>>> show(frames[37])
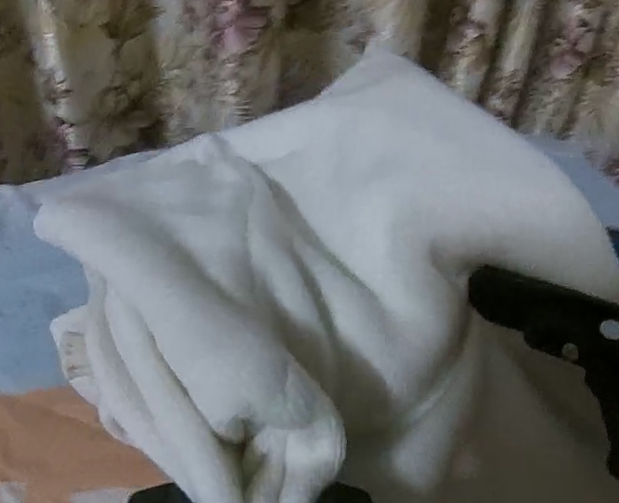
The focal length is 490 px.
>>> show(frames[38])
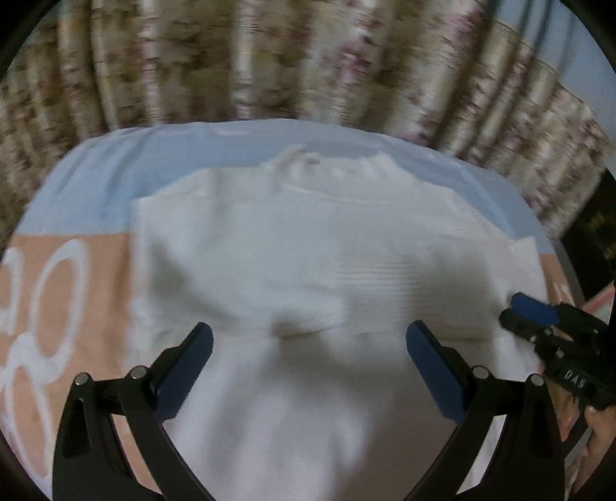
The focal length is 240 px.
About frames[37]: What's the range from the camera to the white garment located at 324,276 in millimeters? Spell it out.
One hundred forty-two millimetres.
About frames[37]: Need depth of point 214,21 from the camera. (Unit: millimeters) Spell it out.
Five hundred forty-five millimetres.
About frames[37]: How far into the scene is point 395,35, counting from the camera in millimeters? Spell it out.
Six hundred ten millimetres.
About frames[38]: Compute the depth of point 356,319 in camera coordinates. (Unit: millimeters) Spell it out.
One hundred seventy-five millimetres.
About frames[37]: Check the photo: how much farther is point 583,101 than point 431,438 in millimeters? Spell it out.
Six hundred seventy-three millimetres.
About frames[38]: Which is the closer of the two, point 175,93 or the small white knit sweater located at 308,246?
The small white knit sweater located at 308,246.
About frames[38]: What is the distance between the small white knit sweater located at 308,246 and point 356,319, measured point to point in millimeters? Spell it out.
Seventy-five millimetres.
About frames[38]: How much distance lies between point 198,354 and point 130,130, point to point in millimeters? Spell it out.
Four hundred eighteen millimetres.
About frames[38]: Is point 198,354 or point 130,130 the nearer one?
Point 198,354.
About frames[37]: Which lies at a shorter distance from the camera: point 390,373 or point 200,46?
Point 390,373.
